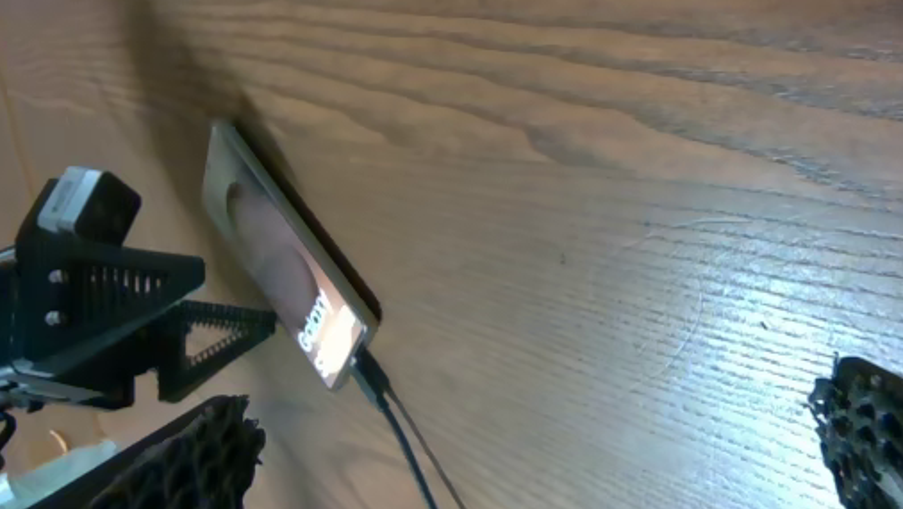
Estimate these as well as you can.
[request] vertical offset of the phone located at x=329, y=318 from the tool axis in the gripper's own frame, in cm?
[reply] 10.9 cm down
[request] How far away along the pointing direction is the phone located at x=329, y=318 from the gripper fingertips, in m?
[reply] 0.190 m
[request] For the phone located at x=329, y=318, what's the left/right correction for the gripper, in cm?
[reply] 10.2 cm to the left
